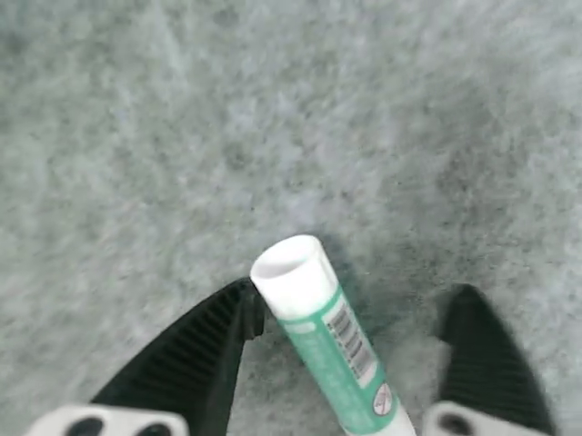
1. Which one is more distant from the lens: the surface at x=540, y=317 or the surface at x=326, y=179?
I'd go with the surface at x=540, y=317.
2. Which one is more distant from the lens: the surface at x=158, y=69 or the surface at x=503, y=156?
I'd go with the surface at x=503, y=156.
3. How far is the surface at x=326, y=179 to the green label at pixel x=332, y=341? A rough figure will do.
I'd say 0.04 meters.
4. What's the z-distance of the green label at pixel x=332, y=341 from the camera? A rough figure will do.
0.11 meters from the camera.
